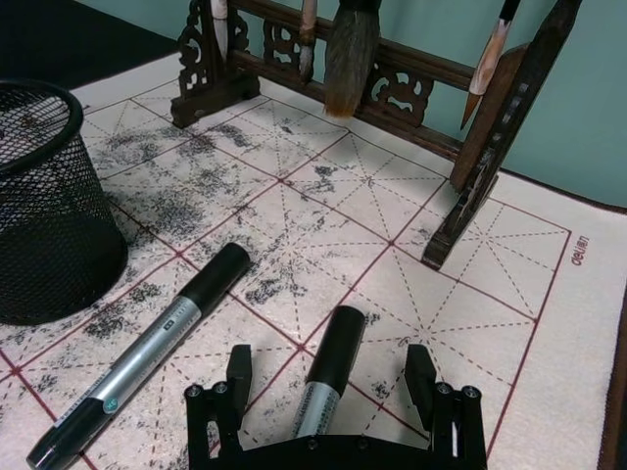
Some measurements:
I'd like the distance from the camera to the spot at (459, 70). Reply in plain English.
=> Somewhere near 223 mm.
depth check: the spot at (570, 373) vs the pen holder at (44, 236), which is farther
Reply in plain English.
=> My answer is the spot at (570, 373).
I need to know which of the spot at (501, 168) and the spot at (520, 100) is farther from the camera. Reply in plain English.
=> The spot at (501, 168) is the farther one.
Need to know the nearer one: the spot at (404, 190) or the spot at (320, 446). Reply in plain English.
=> The spot at (320, 446) is the nearer one.
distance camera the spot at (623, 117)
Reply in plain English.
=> It's about 278 mm away.
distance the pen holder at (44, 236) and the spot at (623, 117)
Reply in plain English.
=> That's roughly 375 mm.
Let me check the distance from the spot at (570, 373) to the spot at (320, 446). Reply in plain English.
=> Straight line: 166 mm.
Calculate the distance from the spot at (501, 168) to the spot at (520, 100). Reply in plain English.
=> I'd say 147 mm.
